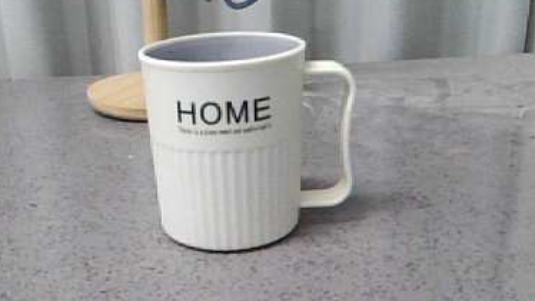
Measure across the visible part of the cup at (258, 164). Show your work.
Real size ≈ 11.7 cm
Edges: (241, 32), (269, 244)
Apparent size = √((269 - 241)² + (244 - 32)²) = 214 px
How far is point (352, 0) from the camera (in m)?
0.745
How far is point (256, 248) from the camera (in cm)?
36.2
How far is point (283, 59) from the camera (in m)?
0.324
